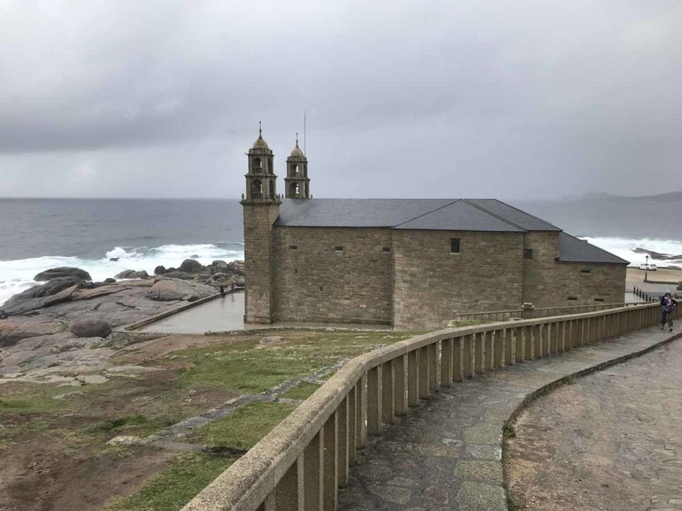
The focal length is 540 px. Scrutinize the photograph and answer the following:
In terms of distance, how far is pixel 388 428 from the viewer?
18.3 feet

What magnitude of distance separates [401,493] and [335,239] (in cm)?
2603

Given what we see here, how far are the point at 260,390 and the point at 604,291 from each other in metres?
21.7

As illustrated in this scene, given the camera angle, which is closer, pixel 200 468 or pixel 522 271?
pixel 200 468

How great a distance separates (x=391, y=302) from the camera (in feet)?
95.8

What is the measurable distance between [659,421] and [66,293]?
42827mm

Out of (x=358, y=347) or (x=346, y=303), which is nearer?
(x=358, y=347)

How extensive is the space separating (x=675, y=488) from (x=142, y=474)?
17.0 feet

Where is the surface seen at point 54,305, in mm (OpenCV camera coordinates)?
(-21543, 3737, 40625)

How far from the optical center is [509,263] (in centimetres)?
2611

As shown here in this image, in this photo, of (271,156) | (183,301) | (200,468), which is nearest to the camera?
(200,468)

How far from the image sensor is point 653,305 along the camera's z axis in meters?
19.9

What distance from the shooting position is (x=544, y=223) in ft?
89.4

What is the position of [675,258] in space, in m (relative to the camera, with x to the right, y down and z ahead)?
(48.10, 0.43, 77.69)

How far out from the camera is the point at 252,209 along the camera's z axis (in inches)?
1231

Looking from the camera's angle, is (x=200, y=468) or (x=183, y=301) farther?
(x=183, y=301)

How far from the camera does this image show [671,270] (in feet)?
198

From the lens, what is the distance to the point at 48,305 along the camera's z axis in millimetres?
40562

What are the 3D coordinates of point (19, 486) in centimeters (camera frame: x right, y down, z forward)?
(-349, 252, 586)

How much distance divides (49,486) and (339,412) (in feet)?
12.2

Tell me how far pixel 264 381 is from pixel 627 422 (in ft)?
19.5

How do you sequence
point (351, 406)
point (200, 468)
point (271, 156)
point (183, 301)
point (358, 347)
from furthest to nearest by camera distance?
point (183, 301), point (271, 156), point (358, 347), point (200, 468), point (351, 406)

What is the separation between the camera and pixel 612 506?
4.36 m
